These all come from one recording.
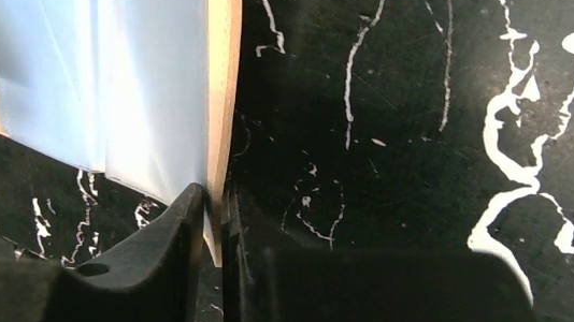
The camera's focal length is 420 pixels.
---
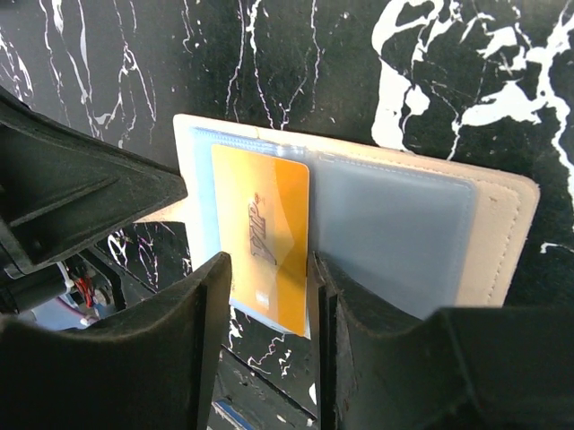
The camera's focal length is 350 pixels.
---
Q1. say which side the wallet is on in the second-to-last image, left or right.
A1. left

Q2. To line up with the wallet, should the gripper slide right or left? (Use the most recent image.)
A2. right

